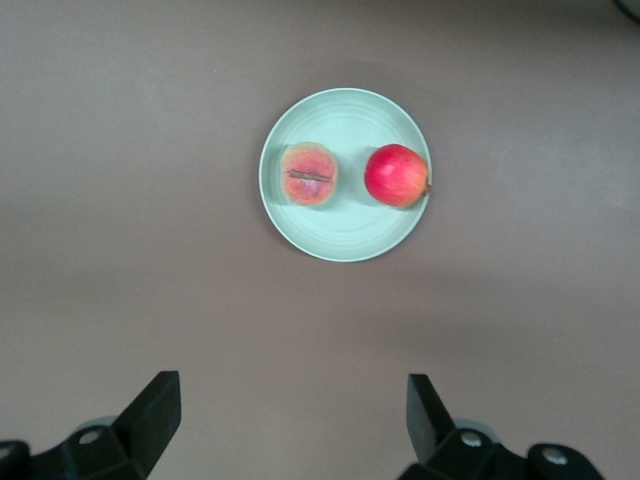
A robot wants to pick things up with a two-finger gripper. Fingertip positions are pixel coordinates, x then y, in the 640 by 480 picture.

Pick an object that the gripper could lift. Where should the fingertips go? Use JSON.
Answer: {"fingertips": [[293, 135], [323, 207]]}

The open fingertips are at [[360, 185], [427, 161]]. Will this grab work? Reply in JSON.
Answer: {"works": true}

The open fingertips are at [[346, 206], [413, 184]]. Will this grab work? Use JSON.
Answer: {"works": false, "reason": "finger_hits_object"}

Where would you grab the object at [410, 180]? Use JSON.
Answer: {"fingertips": [[391, 210], [397, 138]]}

